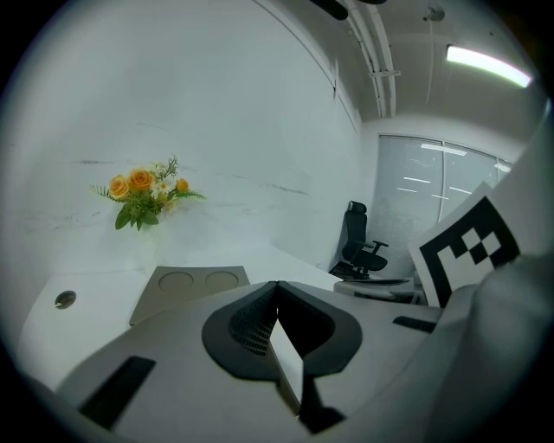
Operator: How far does the lid at (186, 284) lie from the point of view of this shot?
a: 0.07 m
b: 0.13 m
c: 0.24 m
Robot: c
Operator: Determine whether the point at (331, 259) is positioned farther from the camera than the point at (299, 236).
a: No
b: Yes
Robot: b
Operator: Range to the point at (352, 191)?
a: 0.86 m
b: 1.74 m
Robot: b
Operator: Determine the distance from the lid at (186, 284) to the point at (352, 191).
a: 0.47 m
b: 2.08 m
c: 1.27 m
d: 0.77 m
Robot: b
Operator: I'd like the distance from the camera to the point at (381, 143).
a: 3.38 m
b: 2.31 m
c: 1.58 m
Robot: c
Operator: Could you tell me how far apart the point at (340, 211) and the point at (378, 275) really are?
a: 4.90 m
b: 1.41 m
c: 2.62 m
Robot: b
